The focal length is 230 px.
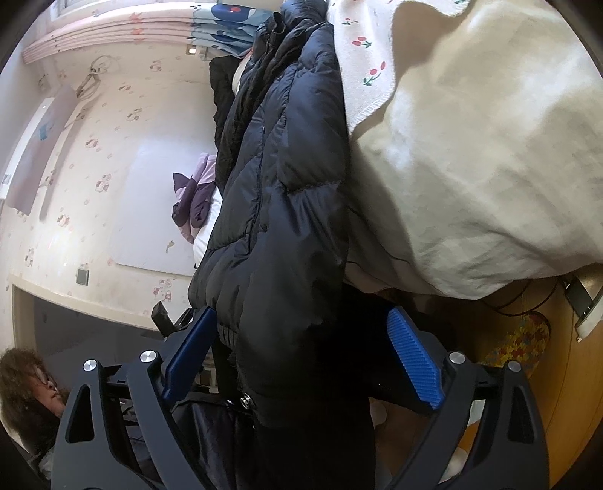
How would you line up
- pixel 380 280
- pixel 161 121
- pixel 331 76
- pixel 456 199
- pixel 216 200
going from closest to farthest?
pixel 456 199
pixel 331 76
pixel 380 280
pixel 216 200
pixel 161 121

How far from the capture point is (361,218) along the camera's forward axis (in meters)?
0.160

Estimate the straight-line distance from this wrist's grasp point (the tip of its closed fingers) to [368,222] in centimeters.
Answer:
7.4

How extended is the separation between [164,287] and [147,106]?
124.0cm

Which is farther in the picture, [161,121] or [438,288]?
[161,121]

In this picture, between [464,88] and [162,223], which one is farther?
[162,223]

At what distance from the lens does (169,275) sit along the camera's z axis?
1.013 m

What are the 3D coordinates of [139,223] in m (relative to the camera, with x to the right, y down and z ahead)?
(-0.838, -0.113, 1.015)

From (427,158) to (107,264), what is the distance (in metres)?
1.336

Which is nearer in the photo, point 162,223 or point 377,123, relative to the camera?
point 377,123

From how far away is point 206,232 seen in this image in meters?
0.799

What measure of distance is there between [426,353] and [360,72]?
0.156 meters

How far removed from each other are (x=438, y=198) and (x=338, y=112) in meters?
0.078

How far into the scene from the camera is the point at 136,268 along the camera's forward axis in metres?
0.959

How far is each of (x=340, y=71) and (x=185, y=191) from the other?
0.858m

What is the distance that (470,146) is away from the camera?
7.3 centimetres

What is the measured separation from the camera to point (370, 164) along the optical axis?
126 mm

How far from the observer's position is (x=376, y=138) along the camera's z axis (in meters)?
0.115

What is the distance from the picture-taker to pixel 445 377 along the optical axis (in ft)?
0.198

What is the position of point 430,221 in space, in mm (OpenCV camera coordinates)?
(70, -12, 109)

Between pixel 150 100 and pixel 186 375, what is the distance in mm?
1831

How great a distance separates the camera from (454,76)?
0.066 meters

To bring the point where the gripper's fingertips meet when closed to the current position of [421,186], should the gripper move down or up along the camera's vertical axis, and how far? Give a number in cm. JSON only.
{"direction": "up", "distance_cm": 6.6}

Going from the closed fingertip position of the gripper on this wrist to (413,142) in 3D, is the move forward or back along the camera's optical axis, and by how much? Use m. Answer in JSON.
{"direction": "back", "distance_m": 0.035}

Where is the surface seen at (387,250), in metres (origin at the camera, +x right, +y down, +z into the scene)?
(0.062, 0.004, 0.153)

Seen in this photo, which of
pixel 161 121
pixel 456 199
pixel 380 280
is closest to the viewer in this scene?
pixel 456 199

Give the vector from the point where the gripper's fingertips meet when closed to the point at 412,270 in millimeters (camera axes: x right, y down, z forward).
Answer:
(78, -19, 18)
